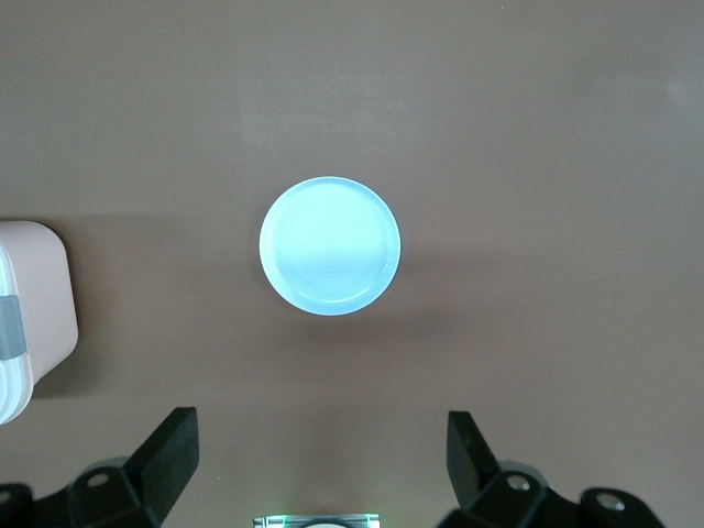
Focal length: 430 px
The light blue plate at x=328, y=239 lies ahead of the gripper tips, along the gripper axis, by 16.4 in.
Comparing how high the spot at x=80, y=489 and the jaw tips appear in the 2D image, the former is lower.
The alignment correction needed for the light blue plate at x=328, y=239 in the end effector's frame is 0.8 in to the left and 1.9 in up.
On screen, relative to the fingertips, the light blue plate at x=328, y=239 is higher.
